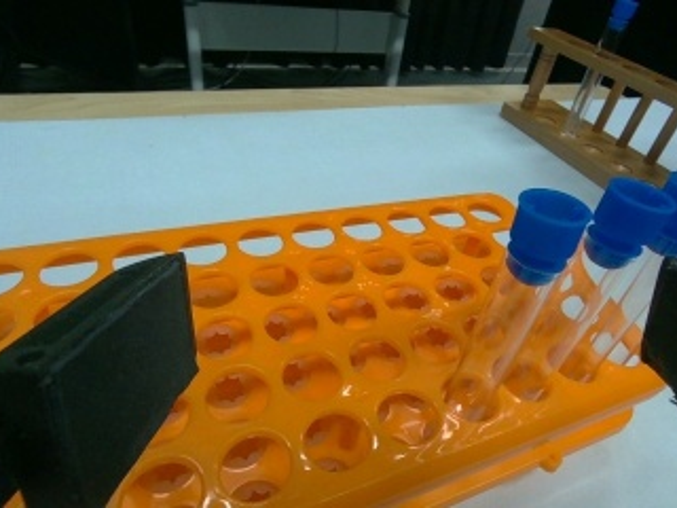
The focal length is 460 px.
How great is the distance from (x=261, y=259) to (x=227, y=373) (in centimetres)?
5.3

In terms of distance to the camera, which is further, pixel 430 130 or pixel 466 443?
pixel 430 130

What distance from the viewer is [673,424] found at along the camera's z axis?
0.647 feet

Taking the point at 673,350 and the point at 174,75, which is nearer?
the point at 673,350

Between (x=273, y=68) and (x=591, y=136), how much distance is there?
1.987 meters

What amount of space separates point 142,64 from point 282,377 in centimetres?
220.3

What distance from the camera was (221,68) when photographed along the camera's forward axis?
208.5cm

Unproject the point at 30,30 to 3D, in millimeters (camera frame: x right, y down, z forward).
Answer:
(-1034, -754, 1630)

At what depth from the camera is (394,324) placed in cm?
16.3

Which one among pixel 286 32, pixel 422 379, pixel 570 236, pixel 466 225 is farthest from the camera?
pixel 286 32

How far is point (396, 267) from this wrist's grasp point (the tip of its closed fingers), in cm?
8.2

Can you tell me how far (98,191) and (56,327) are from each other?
0.253 meters

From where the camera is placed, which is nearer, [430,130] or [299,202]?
[299,202]

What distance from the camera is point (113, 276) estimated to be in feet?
0.255

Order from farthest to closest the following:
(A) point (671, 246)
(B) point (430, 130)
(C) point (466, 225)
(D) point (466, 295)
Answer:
(B) point (430, 130)
(C) point (466, 225)
(D) point (466, 295)
(A) point (671, 246)

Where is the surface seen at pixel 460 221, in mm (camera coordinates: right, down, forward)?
(61, -16, 227)

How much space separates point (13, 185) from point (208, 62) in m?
1.990

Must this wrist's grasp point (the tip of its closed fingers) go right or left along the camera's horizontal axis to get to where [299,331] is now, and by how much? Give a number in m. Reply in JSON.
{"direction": "left", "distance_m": 0.032}

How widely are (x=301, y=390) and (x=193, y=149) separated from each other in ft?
0.798

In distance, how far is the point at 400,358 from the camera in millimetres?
155

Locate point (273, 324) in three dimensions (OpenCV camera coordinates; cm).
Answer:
(-2.2, 2.5, 16.4)

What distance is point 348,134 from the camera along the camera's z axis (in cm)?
38.3

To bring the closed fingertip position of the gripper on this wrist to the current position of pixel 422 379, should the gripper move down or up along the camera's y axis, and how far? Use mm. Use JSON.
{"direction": "down", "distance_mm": 33}

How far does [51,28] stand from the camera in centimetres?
157.5

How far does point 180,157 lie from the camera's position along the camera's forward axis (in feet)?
1.074

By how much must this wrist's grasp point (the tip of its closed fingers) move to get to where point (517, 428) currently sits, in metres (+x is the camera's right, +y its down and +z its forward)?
(0.036, 0.046, 0.024)

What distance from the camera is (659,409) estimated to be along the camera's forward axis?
20.3 cm
